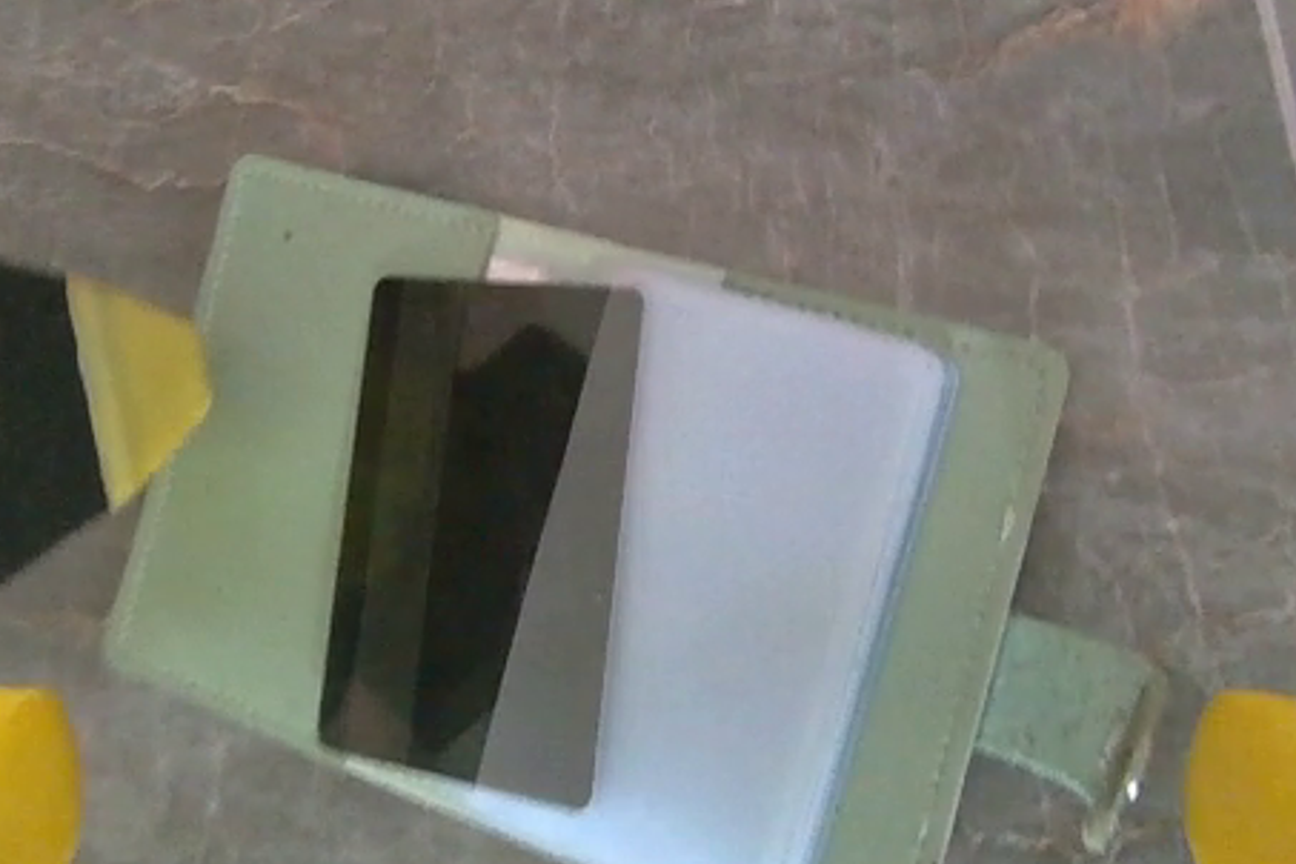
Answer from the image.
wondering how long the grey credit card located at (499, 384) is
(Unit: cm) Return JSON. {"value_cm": 8.4}
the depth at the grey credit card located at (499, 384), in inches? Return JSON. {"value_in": 7.7}
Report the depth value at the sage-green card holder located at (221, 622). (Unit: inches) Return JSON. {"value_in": 8.6}
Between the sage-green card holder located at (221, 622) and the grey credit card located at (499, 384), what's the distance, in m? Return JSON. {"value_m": 0.078}
